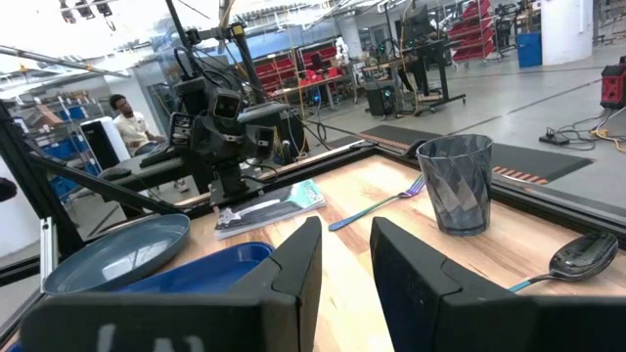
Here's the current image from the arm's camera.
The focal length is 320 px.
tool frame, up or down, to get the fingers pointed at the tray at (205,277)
down
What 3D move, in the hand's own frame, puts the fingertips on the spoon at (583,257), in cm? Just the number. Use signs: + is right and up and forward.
24.4, -12.1, 16.3
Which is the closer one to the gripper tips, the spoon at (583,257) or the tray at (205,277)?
spoon
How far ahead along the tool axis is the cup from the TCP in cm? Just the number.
26.2
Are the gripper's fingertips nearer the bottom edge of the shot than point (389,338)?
no
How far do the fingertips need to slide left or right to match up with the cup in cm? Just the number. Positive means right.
14.8
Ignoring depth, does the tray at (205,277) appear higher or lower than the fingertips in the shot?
lower
